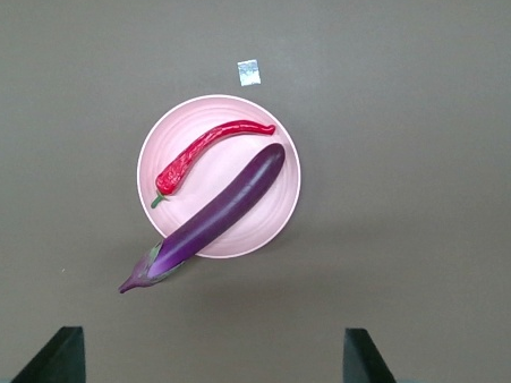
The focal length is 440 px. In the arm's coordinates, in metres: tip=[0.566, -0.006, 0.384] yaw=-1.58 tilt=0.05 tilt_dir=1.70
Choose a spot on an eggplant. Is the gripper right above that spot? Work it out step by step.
Eggplant: pixel (252, 184)
Going straight down, the gripper lands at: (249, 198)
Offset right in the picture ≈ 0.003 m
Offset up in the picture ≈ 0.016 m
Picture right, in the arm's axes = (cos(yaw), sin(yaw)) = (cos(-1.58), sin(-1.58)) = (-0.009, -1.000)
Picture up, in the arm's axes = (-sin(yaw), cos(yaw)) = (1.000, -0.009)
Move = offset right · picture right + offset up · picture up = 0.003 · (-0.009, -1.000) + 0.016 · (1.000, -0.009) = (0.016, -0.003) m
New position = tip + move = (0.566, -0.006) + (0.016, -0.003) = (0.582, -0.009) m
Distance to move = √(0.016² + (-0.003)²) = 0.016 m
Lined up (within 0.02 m)? 0.016 < 0.02, so yes
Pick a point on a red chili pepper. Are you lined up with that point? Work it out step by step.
Red chili pepper: pixel (170, 177)
Going straight down, the gripper lands at: (249, 198)
Offset right in the picture ≈ -0.095 m
Offset up in the picture ≈ 0.023 m
Picture right, in the arm's axes = (cos(yaw), sin(yaw)) = (cos(-1.58), sin(-1.58)) = (-0.009, -1.000)
Picture up, in the arm's axes = (-sin(yaw), cos(yaw)) = (1.000, -0.009)
Move = offset right · picture right + offset up · picture up = -0.095 · (-0.009, -1.000) + 0.023 · (1.000, -0.009) = (0.024, 0.095) m
New position = tip + move = (0.566, -0.006) + (0.024, 0.095) = (0.590, 0.089) m
Distance to move = √(0.024² + 0.095²) = 0.098 m
Lined up (within 0.02 m)? 0.098 ≥ 0.02, so no
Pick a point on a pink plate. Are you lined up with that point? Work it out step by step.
Pink plate: pixel (190, 118)
Going straight down, the gripper lands at: (249, 198)
Offset right in the picture ≈ -0.071 m
Offset up in the picture ≈ 0.093 m
Picture right, in the arm's axes = (cos(yaw), sin(yaw)) = (cos(-1.58), sin(-1.58)) = (-0.009, -1.000)
Picture up, in the arm's axes = (-sin(yaw), cos(yaw)) = (1.000, -0.009)
Move = offset right · picture right + offset up · picture up = -0.071 · (-0.009, -1.000) + 0.093 · (1.000, -0.009) = (0.094, 0.070) m
New position = tip + move = (0.566, -0.006) + (0.094, 0.070) = (0.660, 0.064) m
Distance to move = √(0.094² + 0.070²) = 0.117 m
Lined up (within 0.02 m)? 0.117 ≥ 0.02, so no
